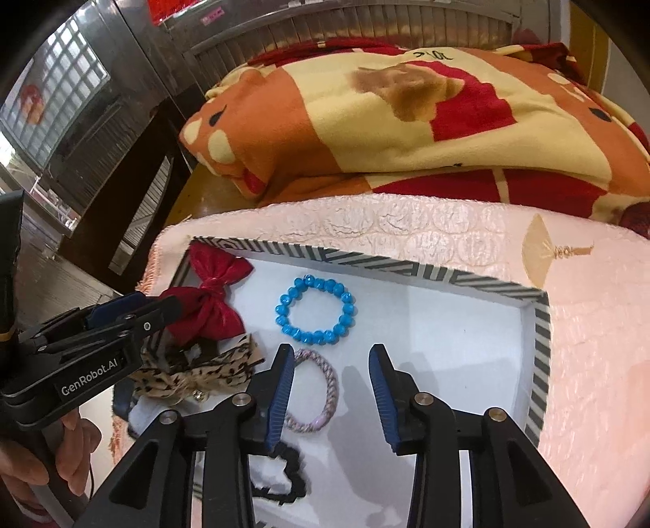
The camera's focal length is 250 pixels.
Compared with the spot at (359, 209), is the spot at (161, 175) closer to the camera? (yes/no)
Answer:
no
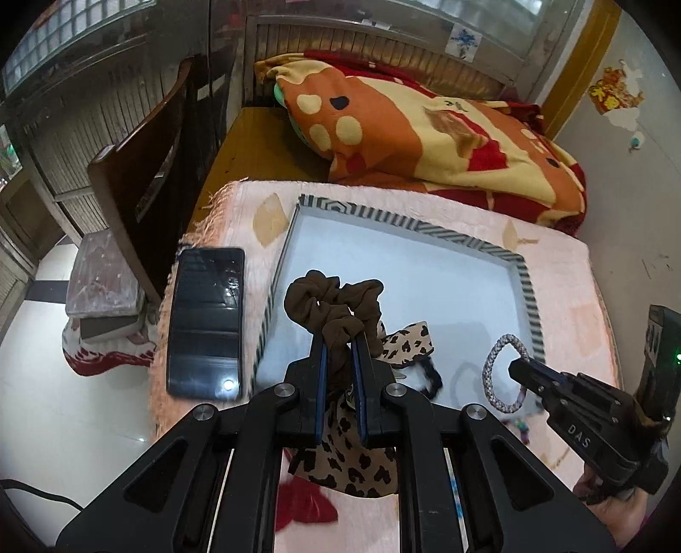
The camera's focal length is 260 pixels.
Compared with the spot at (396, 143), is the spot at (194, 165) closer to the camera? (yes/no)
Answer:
no
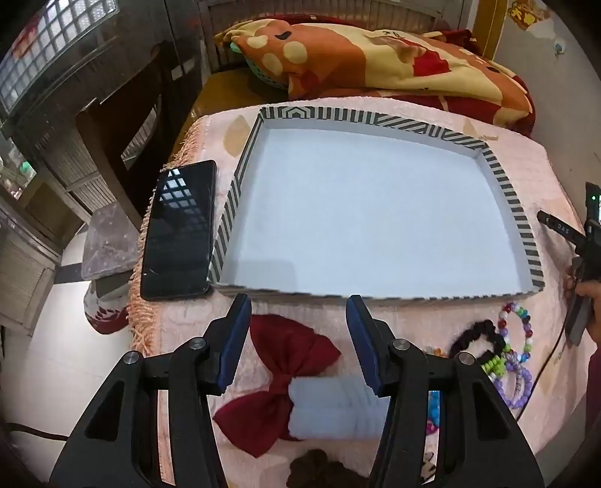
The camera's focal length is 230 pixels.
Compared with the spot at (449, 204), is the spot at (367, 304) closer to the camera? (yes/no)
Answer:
yes
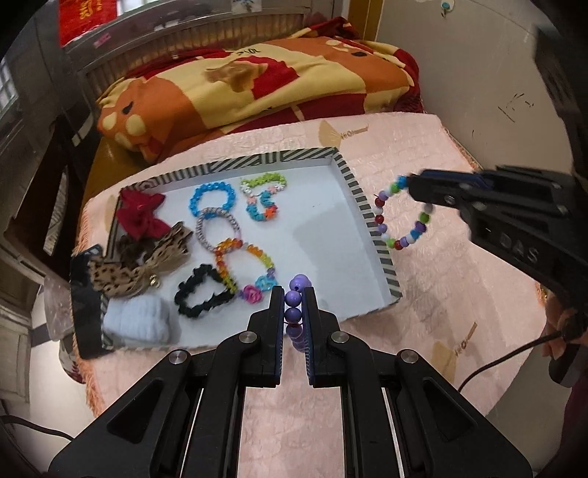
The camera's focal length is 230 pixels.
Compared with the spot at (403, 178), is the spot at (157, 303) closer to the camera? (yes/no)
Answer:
no
